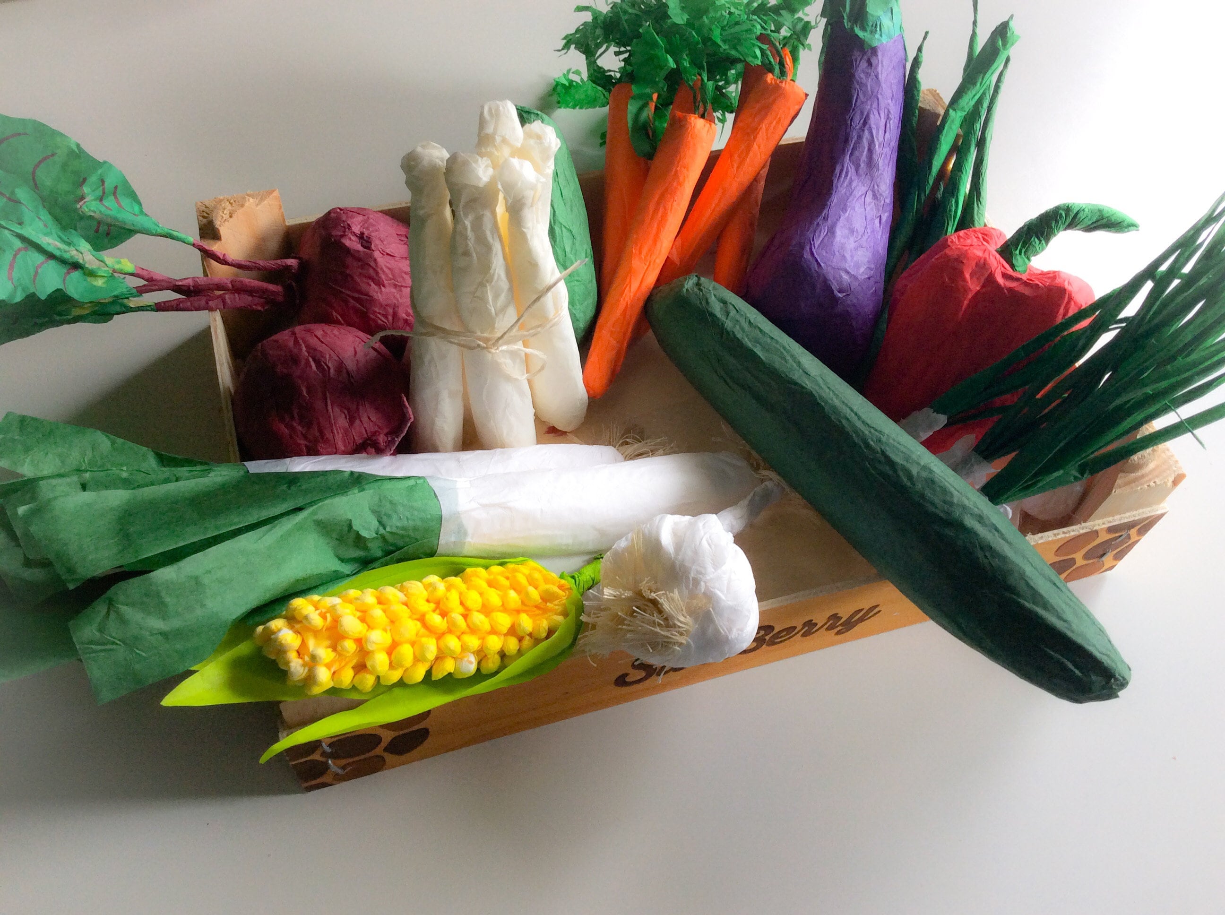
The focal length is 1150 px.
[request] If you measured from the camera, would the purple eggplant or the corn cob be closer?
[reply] the corn cob
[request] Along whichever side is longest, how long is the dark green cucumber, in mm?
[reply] 250 millimeters
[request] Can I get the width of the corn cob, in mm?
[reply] 36 millimeters
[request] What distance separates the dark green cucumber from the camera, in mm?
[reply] 467 millimeters
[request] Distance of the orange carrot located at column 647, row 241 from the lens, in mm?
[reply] 552 millimeters
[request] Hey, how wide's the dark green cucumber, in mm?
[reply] 48 millimeters
